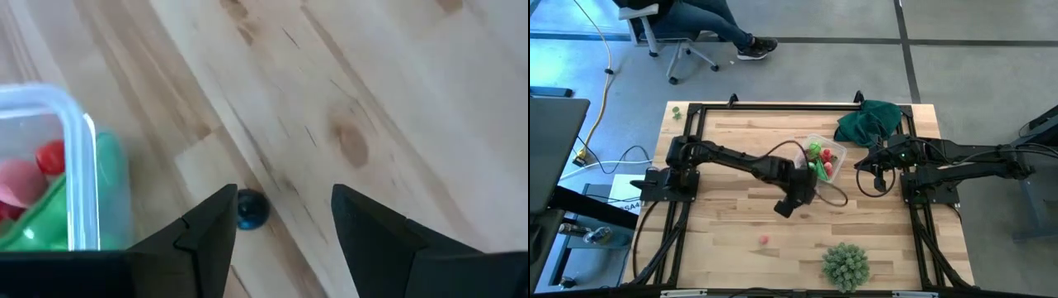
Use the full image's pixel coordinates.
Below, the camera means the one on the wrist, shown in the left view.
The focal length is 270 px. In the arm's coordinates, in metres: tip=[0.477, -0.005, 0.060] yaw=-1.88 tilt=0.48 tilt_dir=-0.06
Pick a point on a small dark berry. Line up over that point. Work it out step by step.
Small dark berry: pixel (251, 210)
Going straight down, the gripper lands at: (294, 192)
Error right in the picture ~ -0.027 m
Error up in the picture ~ -0.011 m
Picture right, in the arm's axes = (cos(yaw), sin(yaw)) = (cos(-1.88), sin(-1.88)) = (-0.304, -0.953)
Picture up, in the arm's axes = (-sin(yaw), cos(yaw)) = (0.953, -0.304)
Move = error right * picture right + error up * picture up = -0.027 * (-0.304, -0.953) + (-0.011) * (0.953, -0.304) = (-0.002, 0.029) m
Goal = tip + move = (0.477, -0.005) + (-0.002, 0.029) = (0.475, 0.024) m
Length of the move = sqrt((-0.002)**2 + 0.029**2) = 0.029 m
Lined up before moving (within 0.02 m)? 0.029 >= 0.02, so no
